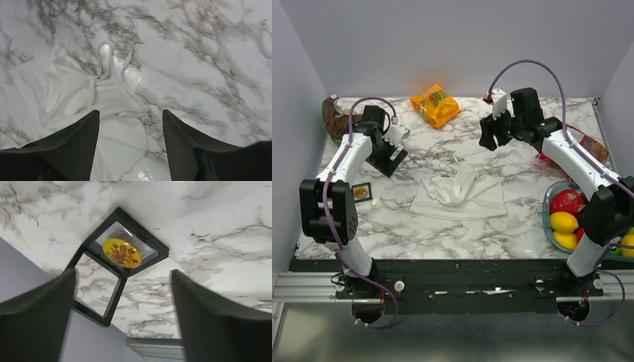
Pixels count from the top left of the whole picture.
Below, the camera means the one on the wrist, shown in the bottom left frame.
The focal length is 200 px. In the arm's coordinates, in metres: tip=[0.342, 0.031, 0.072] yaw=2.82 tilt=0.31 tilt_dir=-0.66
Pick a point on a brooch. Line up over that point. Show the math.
Brooch: pixel (121, 253)
Where the gripper would land: (142, 227)
Gap right in the picture ≈ -0.019 m
Gap up in the picture ≈ -0.032 m
Picture right, in the arm's axes = (cos(yaw), sin(yaw)) = (cos(2.82), sin(2.82)) = (-0.949, 0.316)
Picture up, in the arm's axes = (-sin(yaw), cos(yaw)) = (-0.316, -0.949)
Move = gap right · picture right + gap up · picture up = -0.019 · (-0.949, 0.316) + (-0.032) · (-0.316, -0.949) = (0.028, 0.024) m
Goal = tip + move = (0.342, 0.031) + (0.028, 0.024) = (0.370, 0.055) m
Distance to move = √(0.028² + 0.024²) = 0.037 m
Lined up already (within 0.02 m)? 0.037 ≥ 0.02, so no
